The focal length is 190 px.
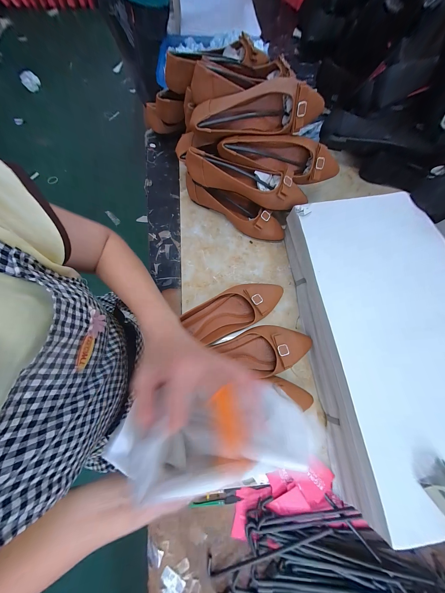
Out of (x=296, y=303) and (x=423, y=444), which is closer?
(x=423, y=444)

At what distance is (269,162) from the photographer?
0.42m

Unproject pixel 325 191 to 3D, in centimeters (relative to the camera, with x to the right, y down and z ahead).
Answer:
(29.3, -29.8, 53.7)

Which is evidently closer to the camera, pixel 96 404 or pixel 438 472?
pixel 96 404

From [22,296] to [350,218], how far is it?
0.51 m

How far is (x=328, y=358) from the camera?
0.38m

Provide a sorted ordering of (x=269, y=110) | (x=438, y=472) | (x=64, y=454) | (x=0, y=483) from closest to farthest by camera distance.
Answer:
(x=0, y=483) → (x=64, y=454) → (x=438, y=472) → (x=269, y=110)

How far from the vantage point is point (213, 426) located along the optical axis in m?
0.21

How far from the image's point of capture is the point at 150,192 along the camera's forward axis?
0.55m

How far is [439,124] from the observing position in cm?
44.4

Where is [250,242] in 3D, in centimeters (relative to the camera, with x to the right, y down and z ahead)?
(7.0, -13.7, 48.1)

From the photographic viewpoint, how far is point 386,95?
468 millimetres

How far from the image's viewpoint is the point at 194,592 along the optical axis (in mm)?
310

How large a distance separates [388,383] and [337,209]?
33.8 centimetres

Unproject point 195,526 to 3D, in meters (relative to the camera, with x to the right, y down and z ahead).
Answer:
(-0.047, 0.404, 0.332)

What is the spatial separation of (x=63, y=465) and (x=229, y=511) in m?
0.31

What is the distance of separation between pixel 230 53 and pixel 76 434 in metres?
0.83

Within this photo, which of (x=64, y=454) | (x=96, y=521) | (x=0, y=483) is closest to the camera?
(x=0, y=483)

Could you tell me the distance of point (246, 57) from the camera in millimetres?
469

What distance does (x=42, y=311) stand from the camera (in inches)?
7.32

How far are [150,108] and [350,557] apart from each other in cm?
106.0

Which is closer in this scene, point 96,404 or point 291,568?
point 96,404

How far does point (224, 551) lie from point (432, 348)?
521 mm
